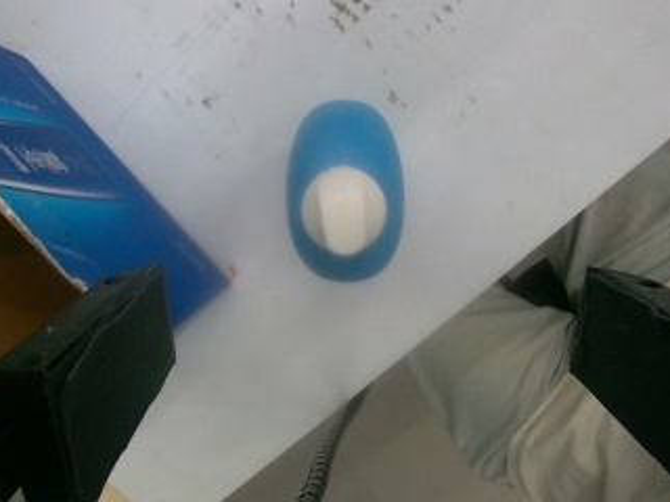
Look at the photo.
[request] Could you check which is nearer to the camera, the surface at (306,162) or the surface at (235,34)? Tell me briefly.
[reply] Should be the surface at (306,162).
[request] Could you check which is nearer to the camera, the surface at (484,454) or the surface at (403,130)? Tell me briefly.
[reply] Should be the surface at (403,130).
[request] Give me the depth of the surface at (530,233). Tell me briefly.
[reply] About 36.4cm from the camera.
